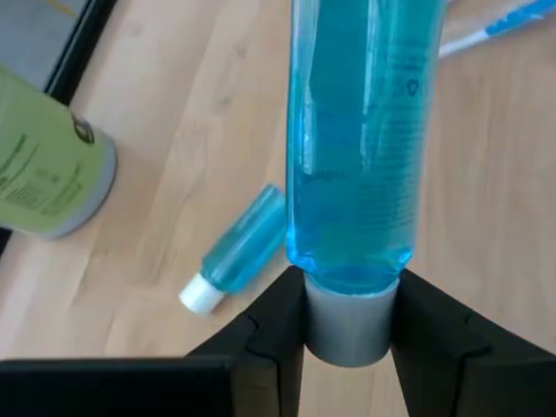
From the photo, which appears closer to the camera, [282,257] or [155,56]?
[282,257]

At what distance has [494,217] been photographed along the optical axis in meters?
0.189

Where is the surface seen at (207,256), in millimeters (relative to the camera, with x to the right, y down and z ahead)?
(-43, 30, 240)

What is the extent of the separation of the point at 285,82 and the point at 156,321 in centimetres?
19.4

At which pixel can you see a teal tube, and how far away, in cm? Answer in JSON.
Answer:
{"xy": [356, 138], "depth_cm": 7.2}

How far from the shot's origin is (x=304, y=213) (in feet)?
0.260

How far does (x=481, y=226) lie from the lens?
190mm

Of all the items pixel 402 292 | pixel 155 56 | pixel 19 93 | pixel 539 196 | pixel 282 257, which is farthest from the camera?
pixel 155 56

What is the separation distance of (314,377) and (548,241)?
0.454 ft

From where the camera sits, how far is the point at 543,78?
203 mm

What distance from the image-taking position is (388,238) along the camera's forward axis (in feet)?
0.255

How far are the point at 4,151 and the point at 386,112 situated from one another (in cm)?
26.9

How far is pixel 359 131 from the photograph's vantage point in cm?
7.2

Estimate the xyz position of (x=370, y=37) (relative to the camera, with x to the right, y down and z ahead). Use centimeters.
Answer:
(1.7, -3.1, 6.7)

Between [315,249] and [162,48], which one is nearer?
[315,249]

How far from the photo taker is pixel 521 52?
213 mm

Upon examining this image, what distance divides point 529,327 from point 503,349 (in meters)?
0.139

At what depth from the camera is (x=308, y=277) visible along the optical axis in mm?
85
